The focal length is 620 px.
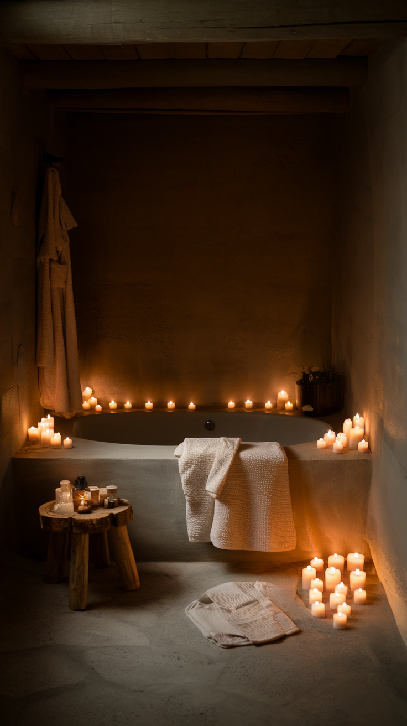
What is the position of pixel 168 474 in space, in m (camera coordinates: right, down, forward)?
(-0.16, 0.50, 2.77)

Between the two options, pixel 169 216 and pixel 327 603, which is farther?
pixel 169 216

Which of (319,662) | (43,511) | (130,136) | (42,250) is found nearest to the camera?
(319,662)

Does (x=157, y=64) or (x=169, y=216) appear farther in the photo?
(x=169, y=216)

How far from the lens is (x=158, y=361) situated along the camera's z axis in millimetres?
3973

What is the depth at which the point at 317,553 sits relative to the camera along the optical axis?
9.14 ft

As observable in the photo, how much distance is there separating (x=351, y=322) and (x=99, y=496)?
1664 millimetres

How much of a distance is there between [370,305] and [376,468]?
750mm

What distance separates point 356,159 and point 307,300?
1011 mm

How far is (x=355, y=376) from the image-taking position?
3260mm

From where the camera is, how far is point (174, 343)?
13.0 ft

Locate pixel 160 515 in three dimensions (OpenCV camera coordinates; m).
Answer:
(-0.19, 0.68, 2.78)

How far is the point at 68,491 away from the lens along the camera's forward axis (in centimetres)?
254

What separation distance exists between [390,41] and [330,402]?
1871mm

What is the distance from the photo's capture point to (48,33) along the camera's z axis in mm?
2322

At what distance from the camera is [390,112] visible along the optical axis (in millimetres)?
2459

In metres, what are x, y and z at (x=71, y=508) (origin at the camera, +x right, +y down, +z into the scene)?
(-0.53, 0.58, 2.48)

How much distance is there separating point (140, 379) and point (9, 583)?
1.68 metres

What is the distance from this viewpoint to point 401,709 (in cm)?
185

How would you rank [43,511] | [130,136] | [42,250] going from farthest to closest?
1. [130,136]
2. [42,250]
3. [43,511]

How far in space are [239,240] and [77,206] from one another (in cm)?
104

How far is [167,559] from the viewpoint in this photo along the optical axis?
2.81 metres

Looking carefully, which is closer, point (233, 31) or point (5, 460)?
point (233, 31)
